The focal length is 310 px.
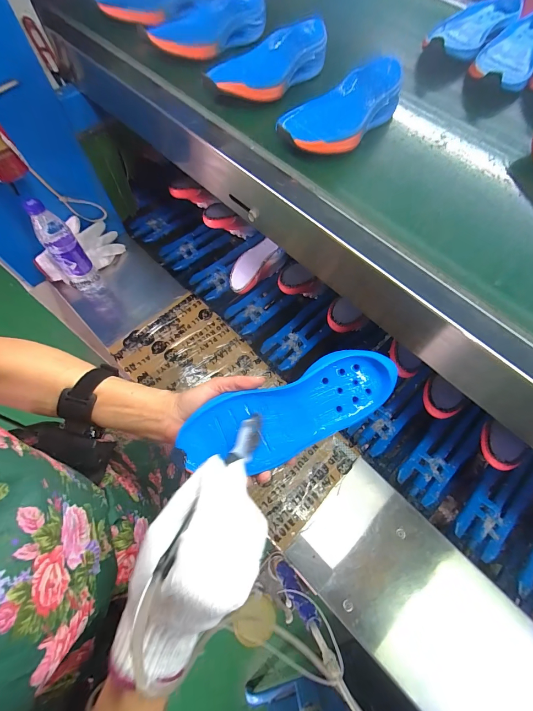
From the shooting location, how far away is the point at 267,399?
33.0cm

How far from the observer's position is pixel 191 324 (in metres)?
0.749

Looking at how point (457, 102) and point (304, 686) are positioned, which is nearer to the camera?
point (457, 102)

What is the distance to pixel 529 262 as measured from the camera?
0.349 metres

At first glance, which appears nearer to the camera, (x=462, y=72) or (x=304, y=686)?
(x=462, y=72)

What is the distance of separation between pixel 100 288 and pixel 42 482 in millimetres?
682

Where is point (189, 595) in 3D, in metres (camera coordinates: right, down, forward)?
(-0.048, 0.152, 0.186)

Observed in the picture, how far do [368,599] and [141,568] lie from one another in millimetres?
472

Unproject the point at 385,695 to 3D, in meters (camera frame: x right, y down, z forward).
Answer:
(0.349, 0.998, 0.829)

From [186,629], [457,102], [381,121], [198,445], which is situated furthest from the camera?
[457,102]

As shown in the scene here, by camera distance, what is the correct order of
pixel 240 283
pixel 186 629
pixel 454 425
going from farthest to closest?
pixel 240 283, pixel 454 425, pixel 186 629

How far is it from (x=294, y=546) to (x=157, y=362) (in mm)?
473

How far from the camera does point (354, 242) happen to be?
352mm

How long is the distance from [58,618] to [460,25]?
3.145ft

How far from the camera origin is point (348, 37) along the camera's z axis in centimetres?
72.8

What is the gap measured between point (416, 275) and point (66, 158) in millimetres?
761

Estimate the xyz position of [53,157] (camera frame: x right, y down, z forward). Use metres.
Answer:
(-0.438, -0.403, 0.673)

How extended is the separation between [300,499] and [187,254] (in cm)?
70.4

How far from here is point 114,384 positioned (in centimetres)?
35.2

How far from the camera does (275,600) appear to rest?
53.9 centimetres

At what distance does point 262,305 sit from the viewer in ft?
2.700

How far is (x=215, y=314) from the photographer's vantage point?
2.489 ft

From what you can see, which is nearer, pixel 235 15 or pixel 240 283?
pixel 235 15
